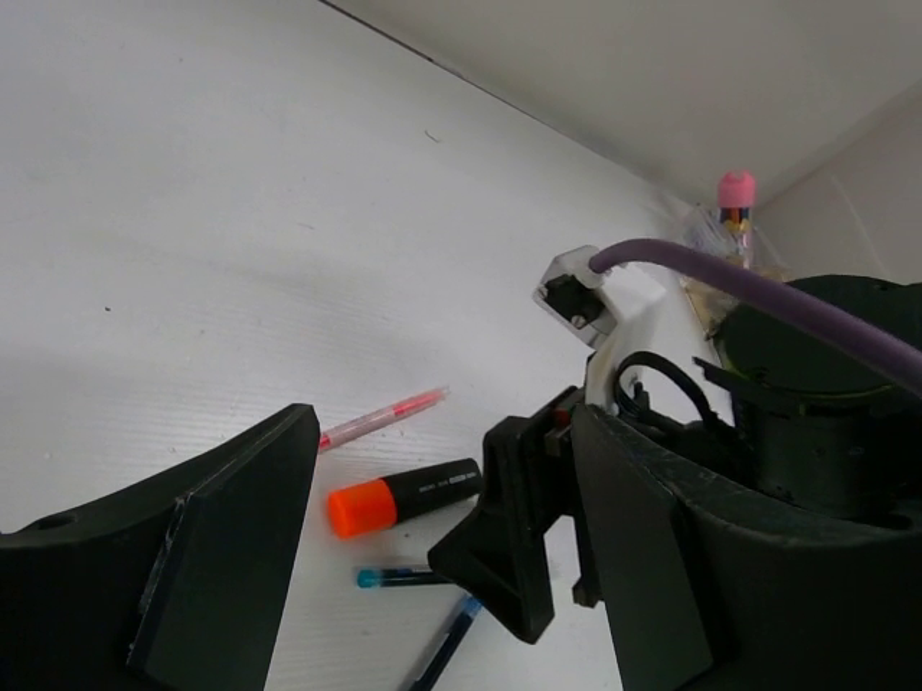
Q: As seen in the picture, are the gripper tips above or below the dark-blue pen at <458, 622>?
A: Above
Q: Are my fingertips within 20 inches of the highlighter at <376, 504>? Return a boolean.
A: True
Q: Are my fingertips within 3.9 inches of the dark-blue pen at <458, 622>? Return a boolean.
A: False
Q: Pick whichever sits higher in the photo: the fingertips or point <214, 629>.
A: The fingertips
